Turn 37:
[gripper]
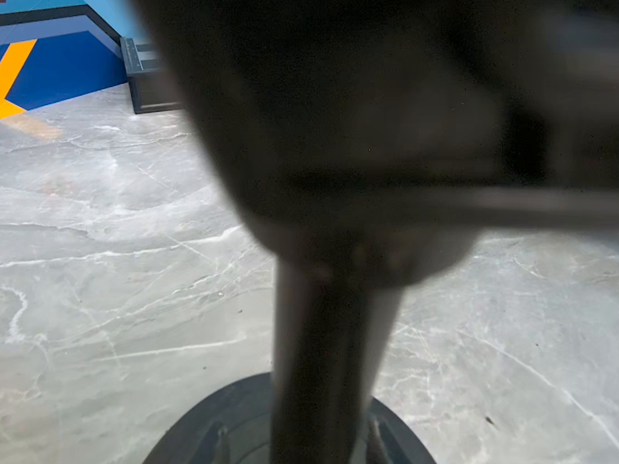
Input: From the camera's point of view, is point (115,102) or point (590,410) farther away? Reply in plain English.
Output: Point (115,102), it's more distant.
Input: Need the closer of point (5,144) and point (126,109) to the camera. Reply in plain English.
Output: Point (5,144) sits closer.
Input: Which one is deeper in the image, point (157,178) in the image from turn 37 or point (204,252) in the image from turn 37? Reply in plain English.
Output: Point (157,178) in the image from turn 37 is the more distant one.
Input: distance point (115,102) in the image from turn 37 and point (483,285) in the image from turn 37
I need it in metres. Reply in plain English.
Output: I get 0.403 m.
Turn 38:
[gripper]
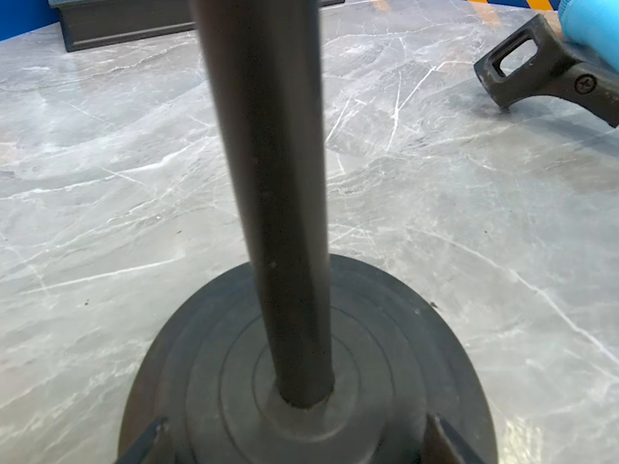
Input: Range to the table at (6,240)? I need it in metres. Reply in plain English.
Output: 0.181 m from the camera.
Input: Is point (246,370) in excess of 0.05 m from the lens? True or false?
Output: true
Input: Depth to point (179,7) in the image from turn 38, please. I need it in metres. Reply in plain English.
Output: Close to 0.380 m.
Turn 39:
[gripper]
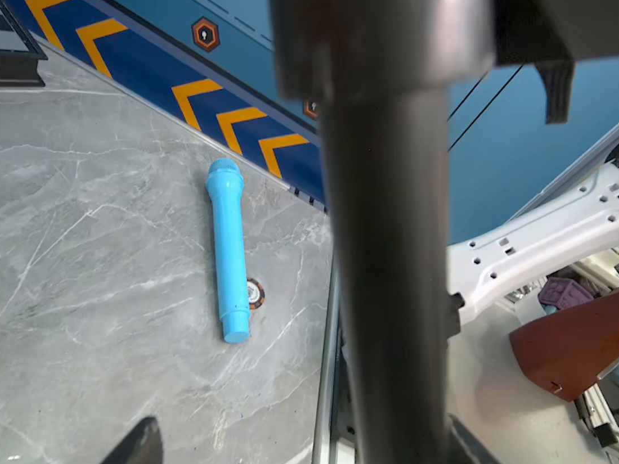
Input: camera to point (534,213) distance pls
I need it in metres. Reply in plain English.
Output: I'd estimate 0.373 m.
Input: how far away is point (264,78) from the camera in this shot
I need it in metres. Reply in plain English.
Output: The depth is 0.597 m.
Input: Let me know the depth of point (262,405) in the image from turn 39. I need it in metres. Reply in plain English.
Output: Estimated at 0.366 m.
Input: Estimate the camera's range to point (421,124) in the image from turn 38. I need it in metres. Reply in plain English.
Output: Somewhere near 0.260 m.
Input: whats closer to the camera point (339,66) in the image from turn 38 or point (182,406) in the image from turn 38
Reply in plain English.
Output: point (182,406) in the image from turn 38
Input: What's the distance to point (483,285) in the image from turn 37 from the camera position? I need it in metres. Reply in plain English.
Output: Its depth is about 0.224 m.
